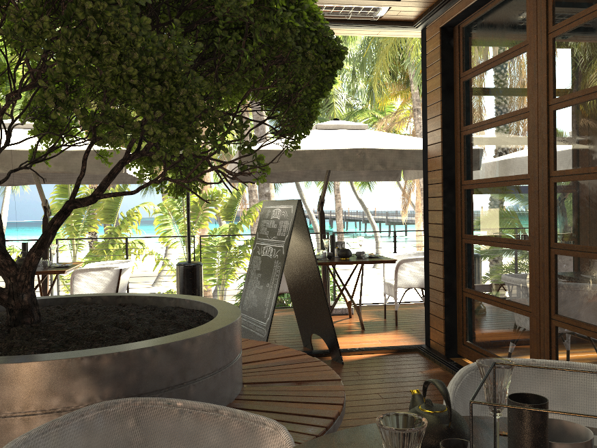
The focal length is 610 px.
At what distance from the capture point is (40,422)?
76.1 inches

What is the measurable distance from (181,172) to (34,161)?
2.73ft

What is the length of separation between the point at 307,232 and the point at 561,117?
2.10m

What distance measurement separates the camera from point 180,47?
65.8 inches

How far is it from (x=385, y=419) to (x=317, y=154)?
475 cm

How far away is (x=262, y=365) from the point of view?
121 inches

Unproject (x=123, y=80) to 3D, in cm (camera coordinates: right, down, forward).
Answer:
(-46, -38, 158)

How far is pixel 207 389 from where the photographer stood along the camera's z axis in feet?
7.64

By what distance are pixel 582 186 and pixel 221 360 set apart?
7.81ft

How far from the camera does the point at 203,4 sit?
8.58 ft

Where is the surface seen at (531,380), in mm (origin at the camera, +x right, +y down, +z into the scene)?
(794, 534, 2077)

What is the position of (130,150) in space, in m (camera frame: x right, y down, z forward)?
(-0.72, -0.31, 2.57)

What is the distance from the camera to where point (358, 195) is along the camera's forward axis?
38.4 meters

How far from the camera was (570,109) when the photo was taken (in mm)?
3640

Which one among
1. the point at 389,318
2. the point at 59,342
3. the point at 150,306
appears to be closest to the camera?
the point at 59,342

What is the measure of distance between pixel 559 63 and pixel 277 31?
2525 millimetres

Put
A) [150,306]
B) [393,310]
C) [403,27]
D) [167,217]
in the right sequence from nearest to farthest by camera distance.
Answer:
1. [150,306]
2. [403,27]
3. [393,310]
4. [167,217]

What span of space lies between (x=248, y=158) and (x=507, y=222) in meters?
2.36

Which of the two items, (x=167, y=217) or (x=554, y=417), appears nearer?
(x=554, y=417)

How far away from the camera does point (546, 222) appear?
3878 mm

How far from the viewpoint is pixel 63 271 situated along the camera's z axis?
593 centimetres

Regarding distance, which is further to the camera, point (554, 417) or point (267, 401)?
point (267, 401)

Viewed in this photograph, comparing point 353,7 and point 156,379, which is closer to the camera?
point 156,379
